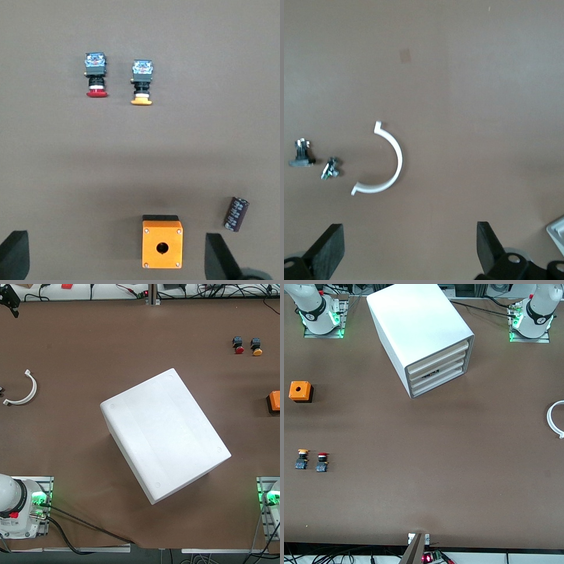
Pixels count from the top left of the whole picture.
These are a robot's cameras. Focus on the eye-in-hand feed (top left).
The approach depth from the fingertips to the orange box near (162, 242) is about 36.0 cm.
In image space, the end effector points at the orange box near (162, 242) after moving down.
To grasp the orange box near (162, 242), the jaws have to slide right.
